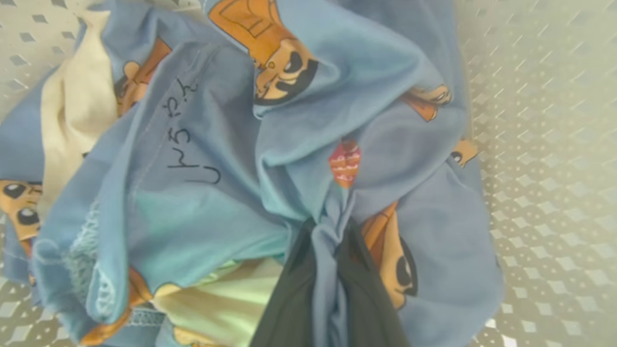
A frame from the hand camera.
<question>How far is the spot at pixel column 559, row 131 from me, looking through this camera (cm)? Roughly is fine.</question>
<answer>Roughly 11 cm.</answer>
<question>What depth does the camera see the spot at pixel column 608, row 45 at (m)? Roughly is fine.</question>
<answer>Its depth is about 0.09 m.</answer>
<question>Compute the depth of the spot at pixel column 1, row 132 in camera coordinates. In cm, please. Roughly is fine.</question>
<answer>About 14 cm from the camera.</answer>
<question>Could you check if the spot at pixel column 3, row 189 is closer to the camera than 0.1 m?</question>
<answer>No.</answer>
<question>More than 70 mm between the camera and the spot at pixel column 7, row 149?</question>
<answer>Yes.</answer>
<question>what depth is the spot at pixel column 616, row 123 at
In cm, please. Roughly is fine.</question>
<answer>Maybe 9 cm.</answer>
